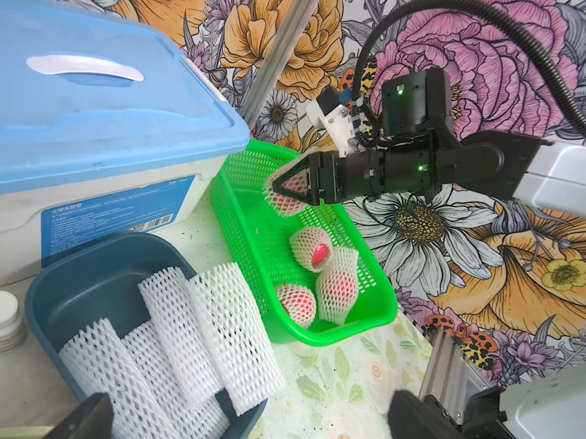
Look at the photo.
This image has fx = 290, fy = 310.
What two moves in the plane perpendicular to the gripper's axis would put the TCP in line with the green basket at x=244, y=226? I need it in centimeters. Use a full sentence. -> Aligning the claw with the green basket at x=244, y=226 in the tool frame takes 1.4 centimeters to the left and 6.9 centimeters down.
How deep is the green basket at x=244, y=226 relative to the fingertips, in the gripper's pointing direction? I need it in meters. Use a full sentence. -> Projected onto the approach axis, the distance from the fingertips to the green basket at x=244, y=226 comes to 0.310 meters.
